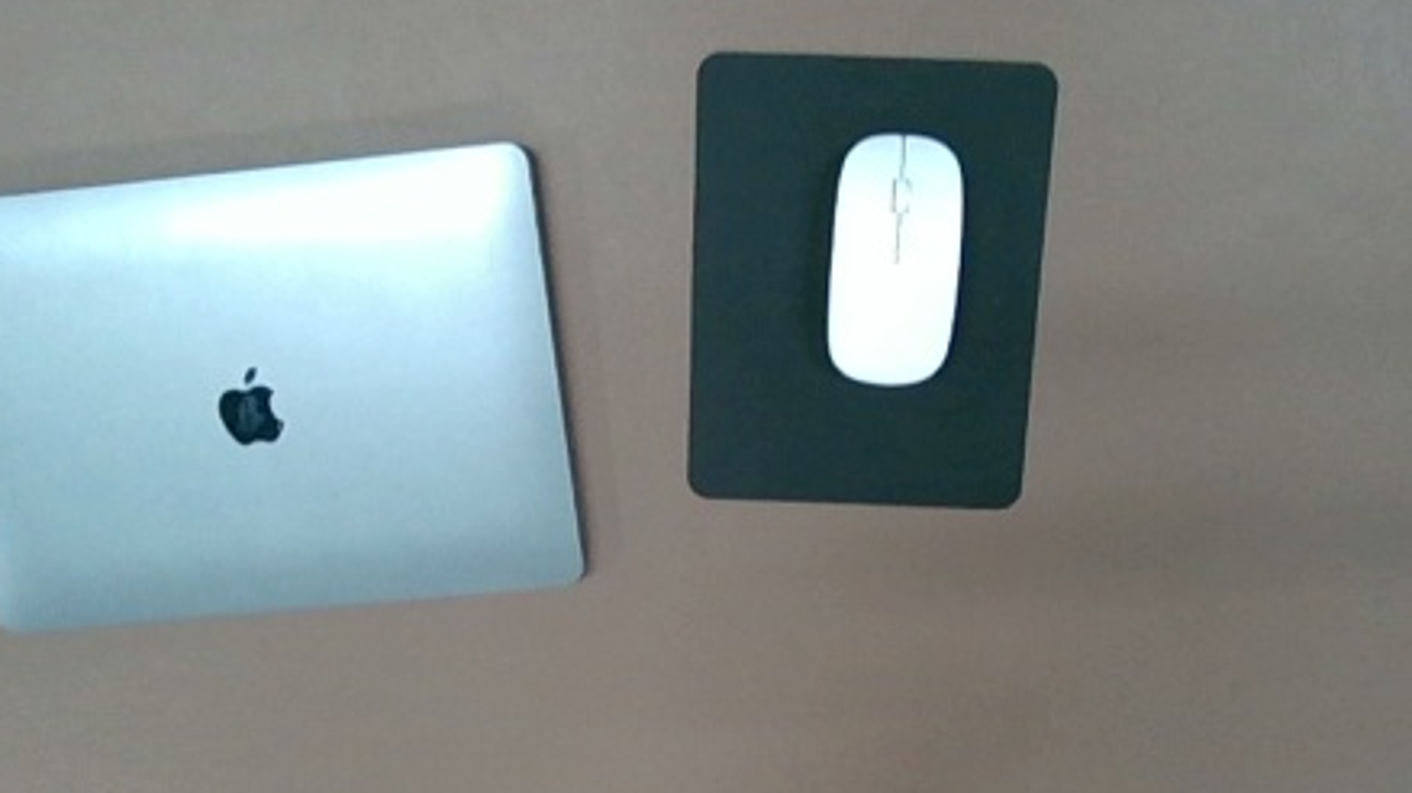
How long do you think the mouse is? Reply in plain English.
11.3 cm or so.
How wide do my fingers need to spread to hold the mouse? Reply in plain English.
roughly 5.8 cm
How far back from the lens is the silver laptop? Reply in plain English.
Maybe 60.2 cm.
